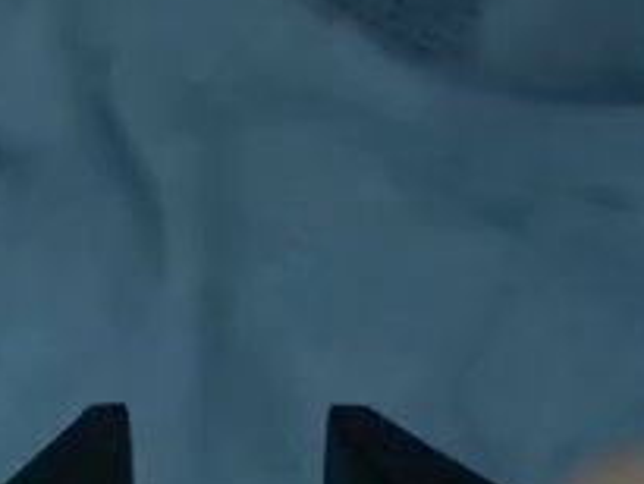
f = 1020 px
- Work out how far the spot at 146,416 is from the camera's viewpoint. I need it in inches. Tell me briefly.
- The distance from the camera to the spot at 146,416 is 9.8in.
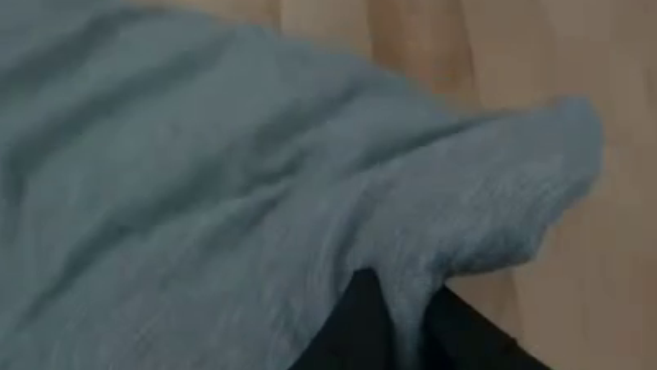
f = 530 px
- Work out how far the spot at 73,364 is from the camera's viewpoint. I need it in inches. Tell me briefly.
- The distance from the camera to the spot at 73,364 is 7.3in.
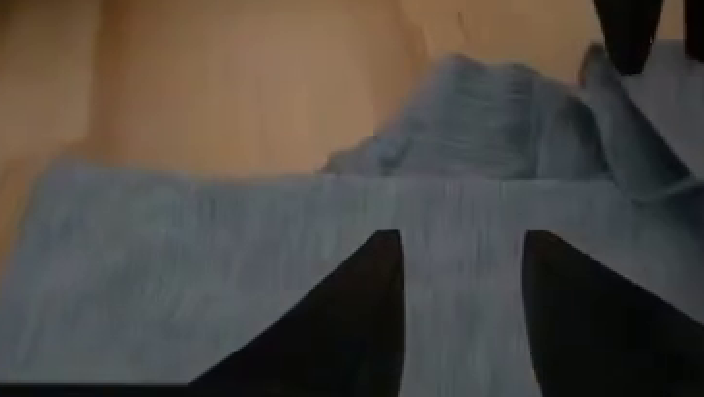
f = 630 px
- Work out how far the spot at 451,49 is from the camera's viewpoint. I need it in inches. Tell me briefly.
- The distance from the camera to the spot at 451,49 is 9.6in.
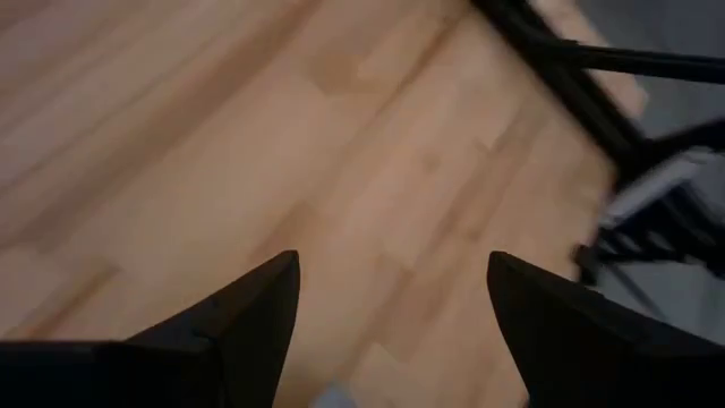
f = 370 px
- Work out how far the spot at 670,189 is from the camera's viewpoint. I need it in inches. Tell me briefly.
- The distance from the camera to the spot at 670,189 is 22.8in.
